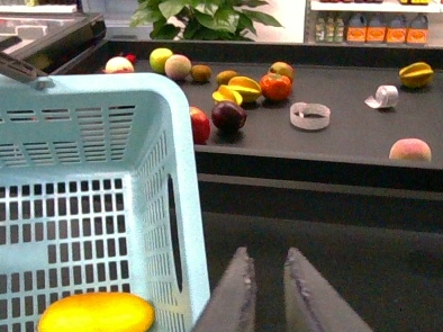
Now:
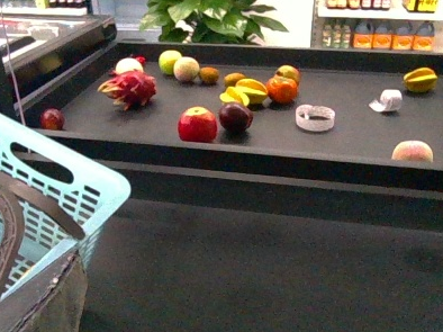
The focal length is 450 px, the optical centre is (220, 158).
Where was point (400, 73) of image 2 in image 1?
[396, 68]
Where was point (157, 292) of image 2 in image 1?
hidden
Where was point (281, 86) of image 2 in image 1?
[275, 83]
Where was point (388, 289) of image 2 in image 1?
[389, 296]
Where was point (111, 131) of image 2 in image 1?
hidden
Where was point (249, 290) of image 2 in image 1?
hidden
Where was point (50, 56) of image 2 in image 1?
[37, 56]
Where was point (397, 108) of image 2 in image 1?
[393, 104]
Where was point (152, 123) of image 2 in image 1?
hidden
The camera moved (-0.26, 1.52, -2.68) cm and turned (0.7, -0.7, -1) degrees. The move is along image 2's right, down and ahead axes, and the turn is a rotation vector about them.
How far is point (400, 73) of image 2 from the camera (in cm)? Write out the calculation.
Same point in image 1: (396, 68)
Lens distortion: small
With the camera's turn undone = (396, 68) rotated by (-0.7, 0.7, 1) degrees = (403, 76)
Parallax in x = 403 - 400 = 3 px, too small to triangulate
Depth by eye: about 146.3 cm
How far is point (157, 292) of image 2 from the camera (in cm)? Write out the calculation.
Same point in image 1: hidden, so can't triangulate
Depth by eye: about 68.5 cm
